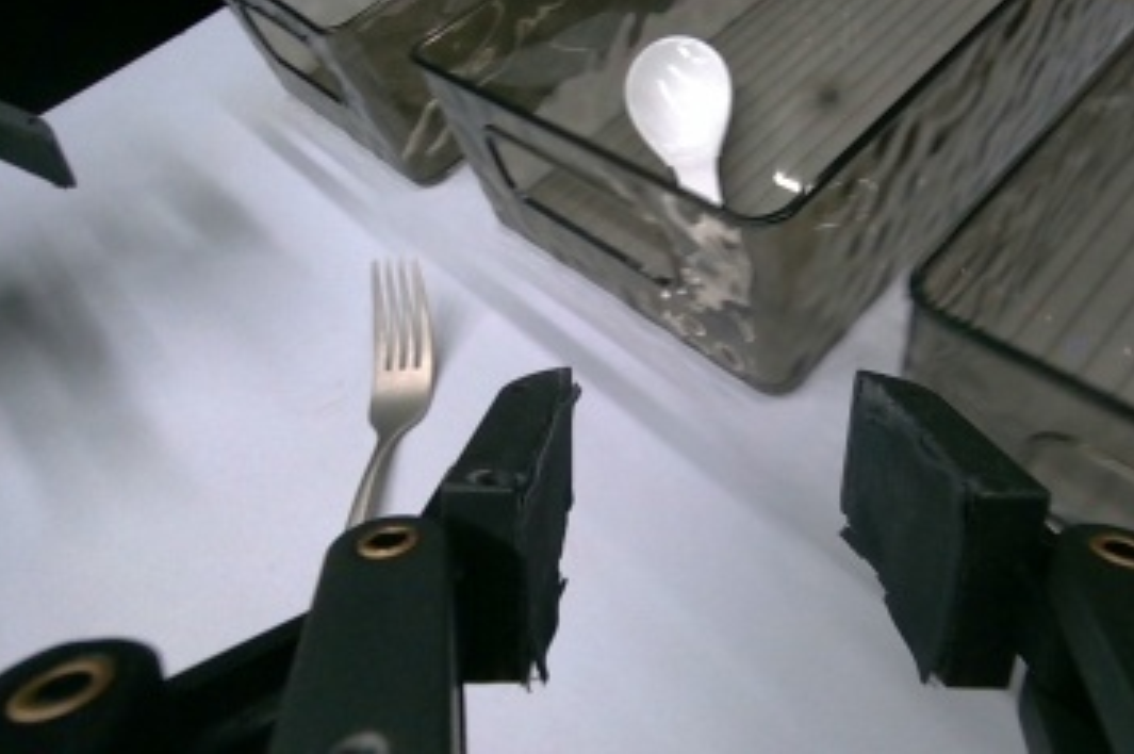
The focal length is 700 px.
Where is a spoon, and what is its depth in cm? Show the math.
Position in the image: (678, 87)
Edge pixels: (634, 119), (726, 119)
Size in pixels = 726 - 634 = 92 px
Real size ≈ 3.7 cm
Depth = focal length · real size / size in pixels = 700 · 3.7 / 92 = 28.2 cm
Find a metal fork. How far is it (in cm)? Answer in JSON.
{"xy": [404, 353], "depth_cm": 25.9}
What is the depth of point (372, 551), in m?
0.065
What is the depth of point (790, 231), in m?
0.159
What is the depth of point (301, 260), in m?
0.303
